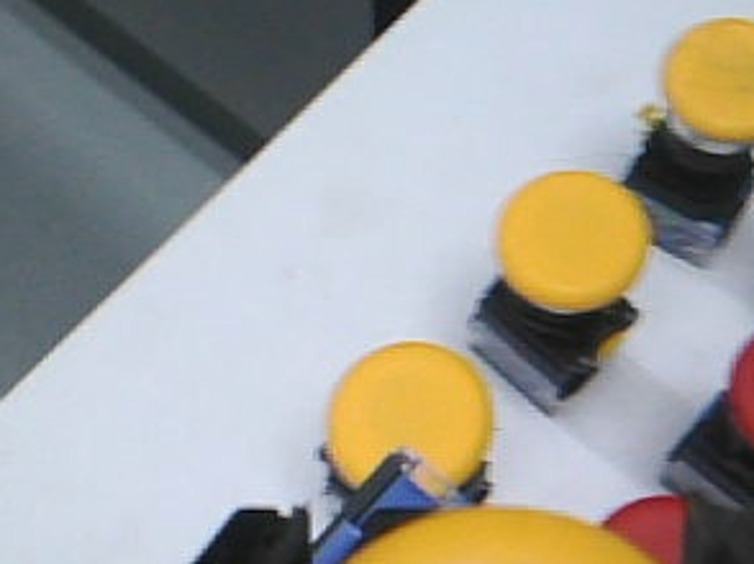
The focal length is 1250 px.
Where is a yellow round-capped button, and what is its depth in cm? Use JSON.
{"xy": [575, 234], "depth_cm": 30.4}
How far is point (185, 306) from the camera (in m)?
0.37
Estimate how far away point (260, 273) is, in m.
0.38
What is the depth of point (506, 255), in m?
0.30
